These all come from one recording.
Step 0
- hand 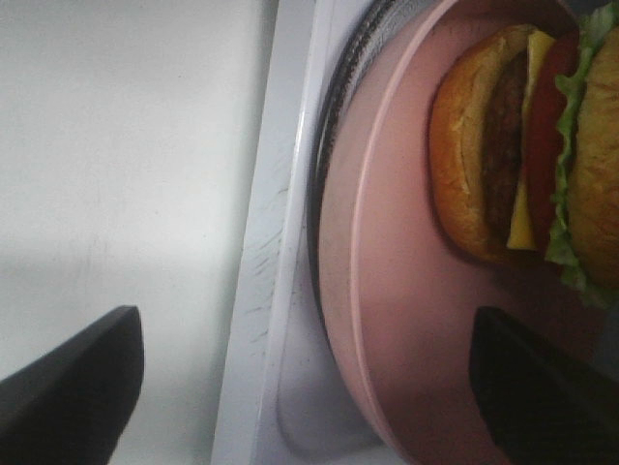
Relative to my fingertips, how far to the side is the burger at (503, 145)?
Right 7.5 centimetres.
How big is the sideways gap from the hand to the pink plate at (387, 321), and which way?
Right 3.3 centimetres.
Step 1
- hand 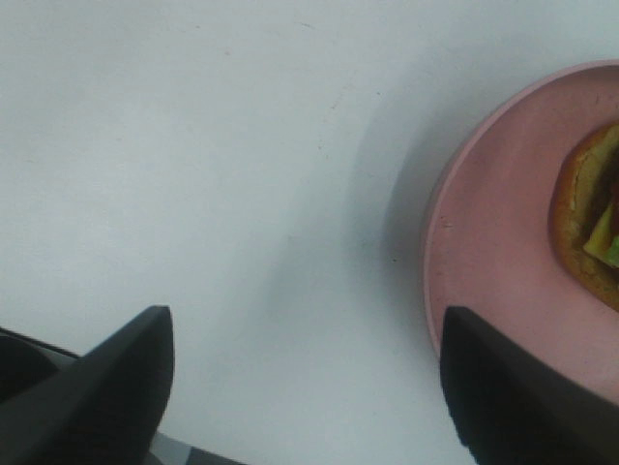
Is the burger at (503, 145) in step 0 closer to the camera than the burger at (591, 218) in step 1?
Yes.
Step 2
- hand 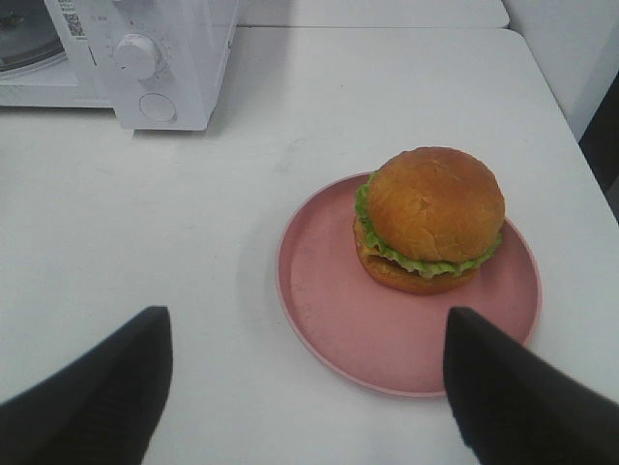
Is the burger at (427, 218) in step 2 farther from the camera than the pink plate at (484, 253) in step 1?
Yes.
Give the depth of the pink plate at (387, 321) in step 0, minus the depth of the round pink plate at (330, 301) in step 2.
-19.2 centimetres.
